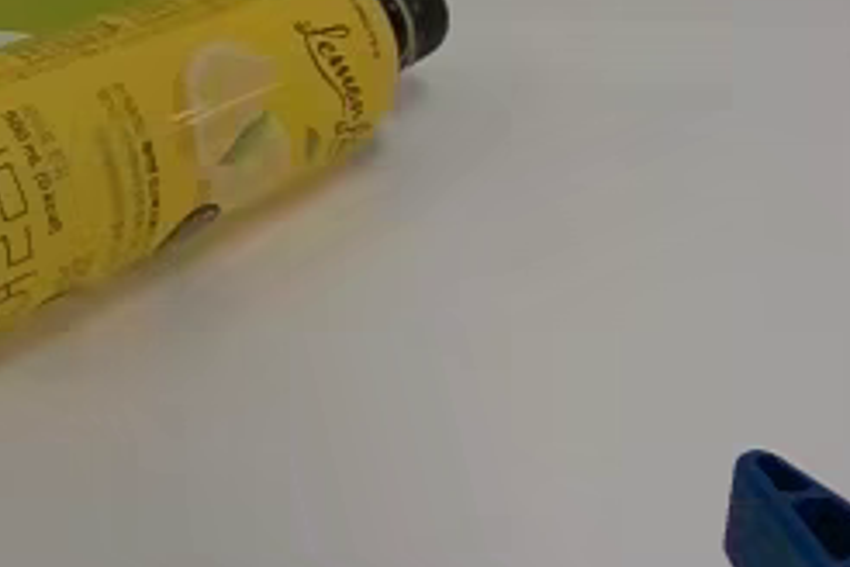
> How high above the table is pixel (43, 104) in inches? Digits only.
2.4
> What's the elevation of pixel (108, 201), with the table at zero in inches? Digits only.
1.6
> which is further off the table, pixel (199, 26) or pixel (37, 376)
pixel (199, 26)
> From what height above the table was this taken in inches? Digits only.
8.3
